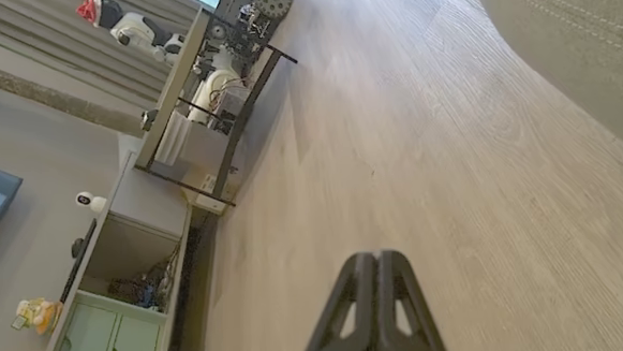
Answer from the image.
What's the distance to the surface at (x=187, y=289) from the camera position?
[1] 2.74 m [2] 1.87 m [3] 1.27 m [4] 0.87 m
[1] 2.74 m
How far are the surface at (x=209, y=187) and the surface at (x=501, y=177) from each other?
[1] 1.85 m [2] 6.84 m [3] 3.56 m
[1] 1.85 m
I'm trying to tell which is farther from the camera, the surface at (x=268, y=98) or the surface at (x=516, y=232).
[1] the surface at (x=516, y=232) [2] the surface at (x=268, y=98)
[2] the surface at (x=268, y=98)
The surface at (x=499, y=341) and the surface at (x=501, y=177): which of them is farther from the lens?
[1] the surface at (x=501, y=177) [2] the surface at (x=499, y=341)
[1] the surface at (x=501, y=177)
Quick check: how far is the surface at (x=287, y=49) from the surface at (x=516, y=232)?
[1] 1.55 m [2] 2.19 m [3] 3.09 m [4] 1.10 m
[2] 2.19 m
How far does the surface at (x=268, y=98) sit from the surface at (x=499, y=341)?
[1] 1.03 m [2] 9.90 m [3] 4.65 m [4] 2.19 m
[4] 2.19 m
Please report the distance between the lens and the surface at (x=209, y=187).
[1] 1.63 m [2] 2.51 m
[2] 2.51 m
